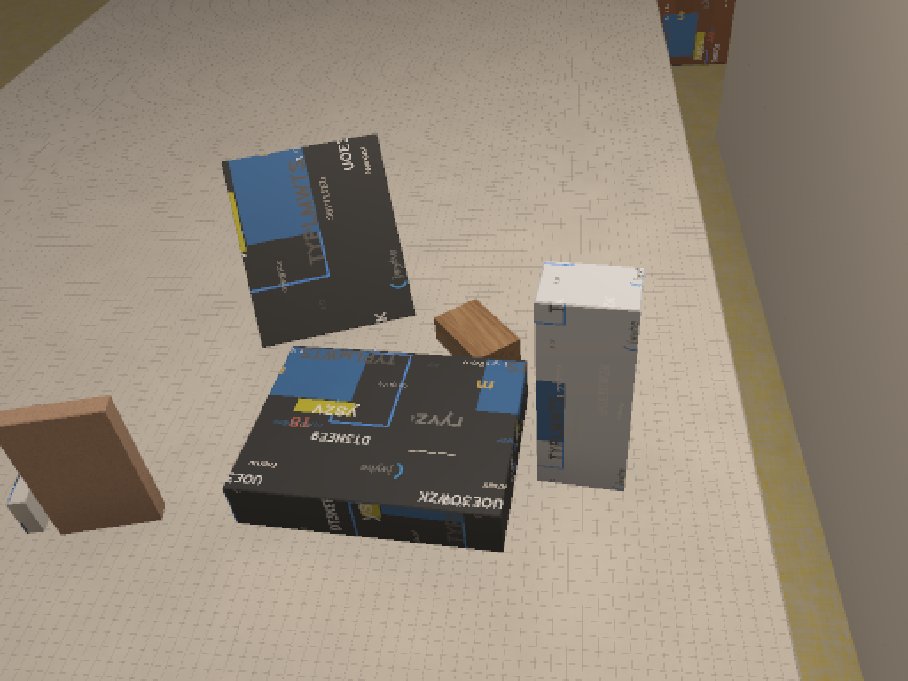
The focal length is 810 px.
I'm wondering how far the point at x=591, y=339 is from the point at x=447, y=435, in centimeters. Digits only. 13.5
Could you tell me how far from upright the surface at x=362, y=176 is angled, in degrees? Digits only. 39
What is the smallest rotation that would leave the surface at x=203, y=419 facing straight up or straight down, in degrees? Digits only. 0
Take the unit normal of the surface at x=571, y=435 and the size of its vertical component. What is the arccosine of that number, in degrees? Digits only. 90
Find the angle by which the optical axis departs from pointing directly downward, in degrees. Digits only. 49
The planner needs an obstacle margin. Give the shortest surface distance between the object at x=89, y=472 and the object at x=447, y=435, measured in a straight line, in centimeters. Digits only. 5.5
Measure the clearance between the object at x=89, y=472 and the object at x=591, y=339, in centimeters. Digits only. 26.3
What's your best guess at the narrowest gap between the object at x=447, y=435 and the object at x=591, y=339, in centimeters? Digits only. 1.6
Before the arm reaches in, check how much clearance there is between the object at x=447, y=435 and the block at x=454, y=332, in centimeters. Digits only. 1.2
